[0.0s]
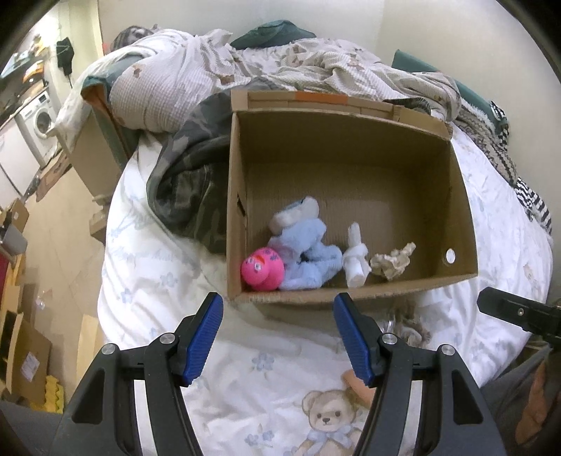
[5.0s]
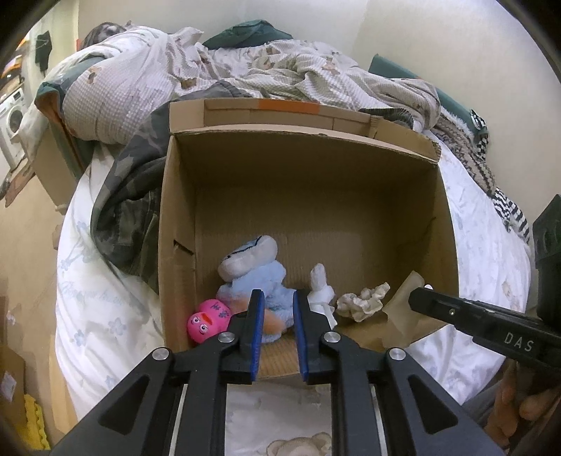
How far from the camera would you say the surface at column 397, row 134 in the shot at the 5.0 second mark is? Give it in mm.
263 mm.
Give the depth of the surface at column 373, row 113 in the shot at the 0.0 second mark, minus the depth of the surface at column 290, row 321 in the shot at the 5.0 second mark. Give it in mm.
130 mm.
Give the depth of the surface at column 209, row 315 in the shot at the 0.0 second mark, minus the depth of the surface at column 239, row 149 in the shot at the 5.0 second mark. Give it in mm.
-79 mm.
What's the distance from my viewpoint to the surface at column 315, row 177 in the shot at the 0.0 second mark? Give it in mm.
289 mm.
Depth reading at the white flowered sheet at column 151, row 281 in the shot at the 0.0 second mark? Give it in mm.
237 mm.
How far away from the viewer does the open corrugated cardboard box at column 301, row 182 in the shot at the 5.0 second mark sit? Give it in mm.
253 mm.
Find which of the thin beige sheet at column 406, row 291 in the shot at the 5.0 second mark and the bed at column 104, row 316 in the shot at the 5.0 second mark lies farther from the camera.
The bed.
